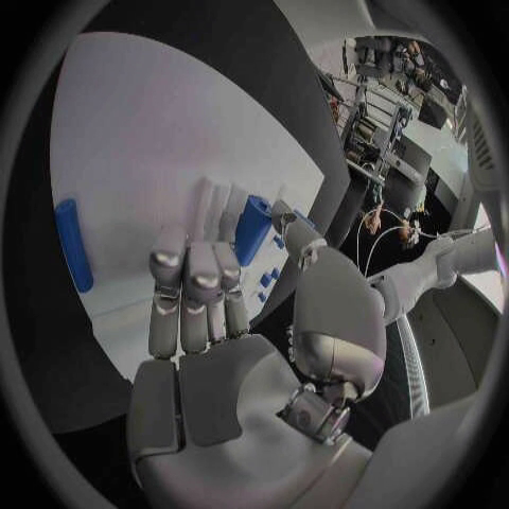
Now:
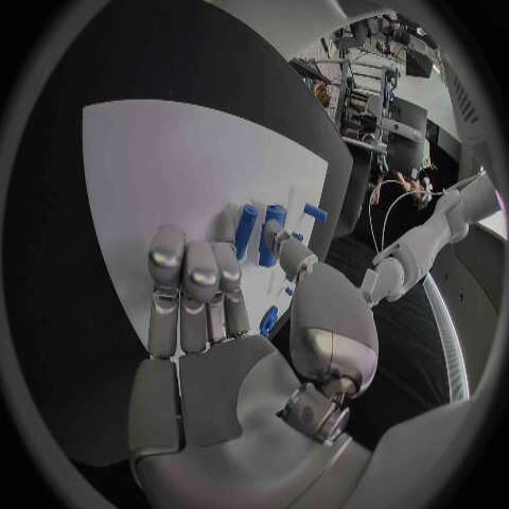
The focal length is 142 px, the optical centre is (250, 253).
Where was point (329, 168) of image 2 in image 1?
[325, 181]
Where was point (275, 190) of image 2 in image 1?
[263, 185]
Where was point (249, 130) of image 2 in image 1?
[245, 108]
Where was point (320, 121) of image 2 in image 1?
[326, 129]
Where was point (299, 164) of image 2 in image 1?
[295, 166]
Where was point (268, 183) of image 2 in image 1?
[257, 175]
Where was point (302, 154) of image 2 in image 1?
[301, 156]
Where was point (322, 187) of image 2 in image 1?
[315, 198]
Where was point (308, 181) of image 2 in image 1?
[301, 187]
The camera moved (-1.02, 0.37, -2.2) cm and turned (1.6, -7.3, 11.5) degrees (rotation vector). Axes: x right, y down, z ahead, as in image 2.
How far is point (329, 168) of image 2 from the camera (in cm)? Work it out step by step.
Same point in image 1: (325, 181)
Lens distortion: too large to triangulate
Estimated depth ≈ 30.7 cm
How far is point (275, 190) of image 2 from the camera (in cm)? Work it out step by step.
Same point in image 1: (263, 185)
Lens distortion: too large to triangulate
Estimated depth ≈ 18.5 cm
